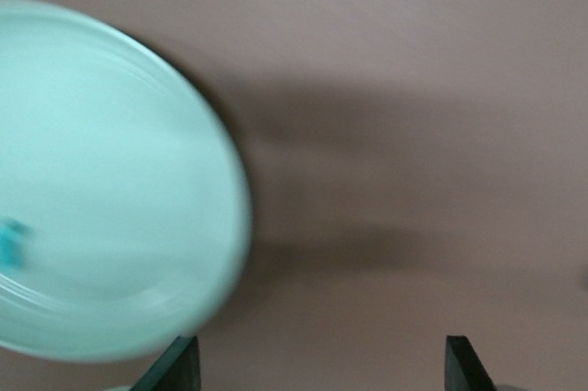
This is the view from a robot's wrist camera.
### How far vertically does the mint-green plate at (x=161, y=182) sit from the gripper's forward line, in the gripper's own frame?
Up 5.7 cm.

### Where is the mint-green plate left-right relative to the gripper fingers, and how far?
Left 9.9 cm.

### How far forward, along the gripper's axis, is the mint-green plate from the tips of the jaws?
Approx. 8.6 cm.

